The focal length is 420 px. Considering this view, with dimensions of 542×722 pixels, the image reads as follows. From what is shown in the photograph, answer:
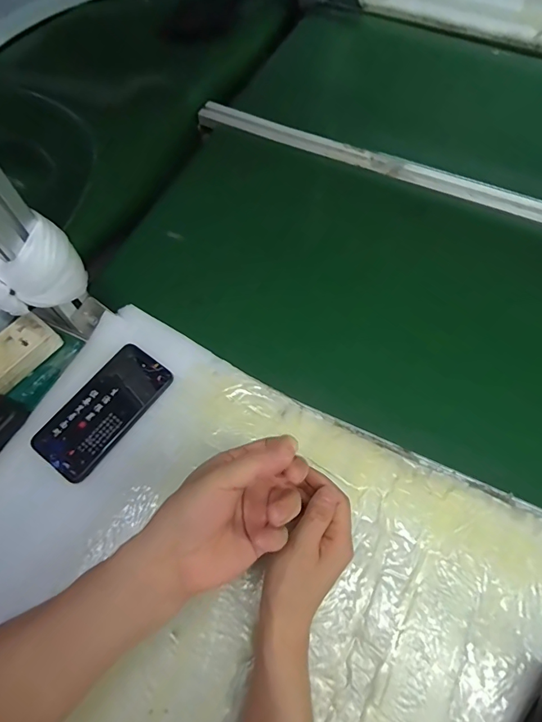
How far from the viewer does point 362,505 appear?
43.8cm

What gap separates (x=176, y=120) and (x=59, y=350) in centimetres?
45.4

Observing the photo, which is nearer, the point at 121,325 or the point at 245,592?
the point at 245,592

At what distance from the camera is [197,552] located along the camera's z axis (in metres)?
0.288

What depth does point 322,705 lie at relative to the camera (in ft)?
1.220

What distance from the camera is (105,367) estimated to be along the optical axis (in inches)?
19.56

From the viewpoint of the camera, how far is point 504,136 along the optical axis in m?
0.746

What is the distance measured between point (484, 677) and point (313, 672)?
152 mm

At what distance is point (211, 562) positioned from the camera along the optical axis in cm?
29.2

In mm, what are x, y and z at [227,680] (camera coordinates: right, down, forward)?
(-40, 291, 383)

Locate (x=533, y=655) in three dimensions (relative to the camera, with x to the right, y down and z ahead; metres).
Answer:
(0.238, 0.268, 0.383)

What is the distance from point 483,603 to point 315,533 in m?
0.191

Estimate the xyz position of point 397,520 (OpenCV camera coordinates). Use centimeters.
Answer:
(13.0, 16.4, 43.2)

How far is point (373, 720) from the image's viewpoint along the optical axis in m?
0.366

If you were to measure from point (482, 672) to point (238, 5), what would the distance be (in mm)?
1214

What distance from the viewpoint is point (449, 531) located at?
1.392 ft

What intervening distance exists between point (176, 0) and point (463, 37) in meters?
0.612

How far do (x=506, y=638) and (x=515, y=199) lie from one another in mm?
577

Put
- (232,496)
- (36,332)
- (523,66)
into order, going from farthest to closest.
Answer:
(523,66)
(36,332)
(232,496)

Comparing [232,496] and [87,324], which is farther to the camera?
[87,324]

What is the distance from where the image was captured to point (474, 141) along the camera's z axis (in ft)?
2.447

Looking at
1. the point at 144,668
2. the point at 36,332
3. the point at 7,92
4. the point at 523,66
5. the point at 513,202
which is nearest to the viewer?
the point at 144,668
